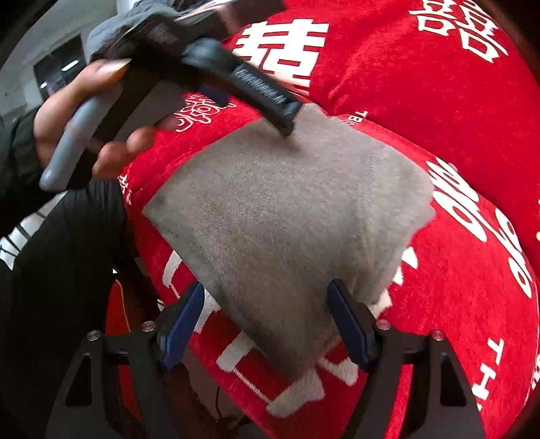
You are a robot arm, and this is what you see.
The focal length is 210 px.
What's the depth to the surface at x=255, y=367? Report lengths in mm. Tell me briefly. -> The camera sees the surface at x=255, y=367 at a depth of 128 mm.
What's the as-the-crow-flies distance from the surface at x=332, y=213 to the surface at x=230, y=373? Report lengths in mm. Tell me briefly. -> The surface at x=332, y=213 and the surface at x=230, y=373 sit about 151 mm from each other.
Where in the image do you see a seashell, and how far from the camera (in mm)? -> I'd need a view that shows the seashell, and this one doesn't.
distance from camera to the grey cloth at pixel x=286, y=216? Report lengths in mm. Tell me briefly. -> The grey cloth at pixel x=286, y=216 lies at roughly 145 mm from the camera.
